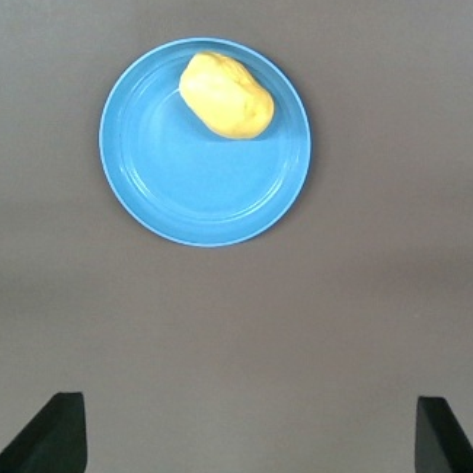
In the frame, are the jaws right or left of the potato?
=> right
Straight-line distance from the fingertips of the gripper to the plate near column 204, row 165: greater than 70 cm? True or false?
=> False
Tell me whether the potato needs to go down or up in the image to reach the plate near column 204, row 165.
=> down
